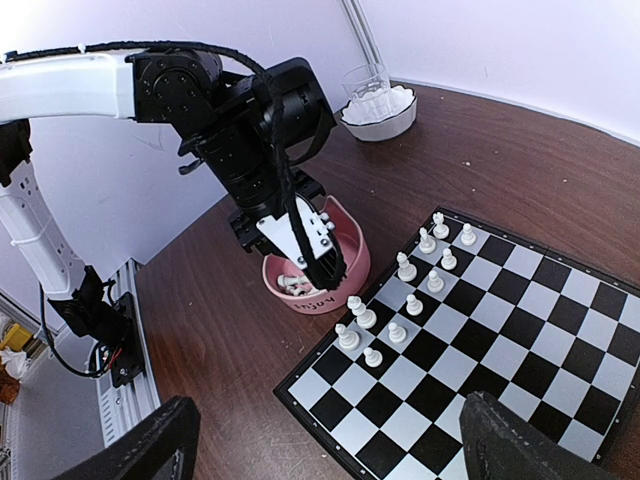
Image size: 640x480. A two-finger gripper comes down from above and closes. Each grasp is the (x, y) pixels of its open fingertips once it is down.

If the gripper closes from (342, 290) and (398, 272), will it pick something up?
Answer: No

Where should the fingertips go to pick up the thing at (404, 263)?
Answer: [[391, 273], [423, 267]]

